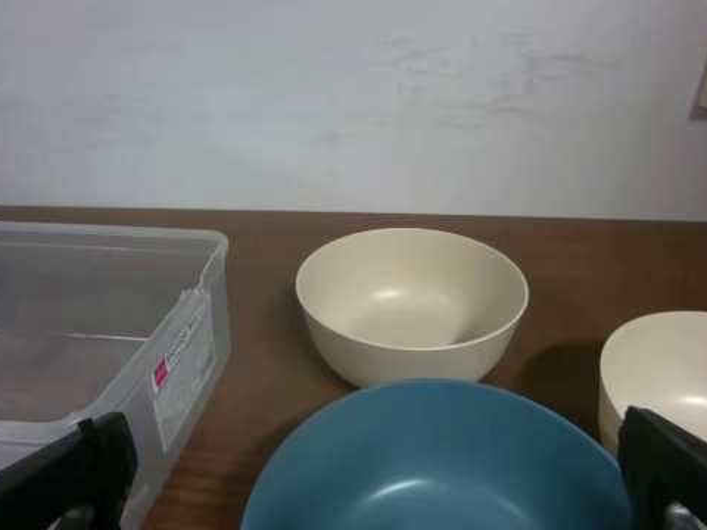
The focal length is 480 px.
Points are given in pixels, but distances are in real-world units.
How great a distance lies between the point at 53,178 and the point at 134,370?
1.771 ft

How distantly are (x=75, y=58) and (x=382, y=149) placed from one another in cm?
38.2

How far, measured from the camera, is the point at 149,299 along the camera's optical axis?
37.9 centimetres

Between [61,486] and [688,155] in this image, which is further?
[688,155]

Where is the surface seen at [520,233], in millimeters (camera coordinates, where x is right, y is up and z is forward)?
(204, 39, 578)

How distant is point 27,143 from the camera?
0.63 metres

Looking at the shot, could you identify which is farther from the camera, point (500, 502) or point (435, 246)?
point (435, 246)

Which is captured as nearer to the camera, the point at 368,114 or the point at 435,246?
the point at 435,246

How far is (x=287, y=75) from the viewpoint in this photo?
563mm

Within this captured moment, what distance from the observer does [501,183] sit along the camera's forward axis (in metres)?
0.60

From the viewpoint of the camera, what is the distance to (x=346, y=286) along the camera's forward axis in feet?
1.37

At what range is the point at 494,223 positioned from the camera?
605 millimetres

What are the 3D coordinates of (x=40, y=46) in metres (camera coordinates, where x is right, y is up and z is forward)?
(-0.371, 0.259, 0.568)

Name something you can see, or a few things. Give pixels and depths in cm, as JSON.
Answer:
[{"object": "blue bowl", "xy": [442, 457], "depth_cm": 26.3}]

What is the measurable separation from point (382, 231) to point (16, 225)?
0.29 meters

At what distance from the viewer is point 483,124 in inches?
22.50

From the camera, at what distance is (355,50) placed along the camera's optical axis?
0.54 meters

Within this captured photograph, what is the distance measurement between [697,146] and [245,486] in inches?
24.42
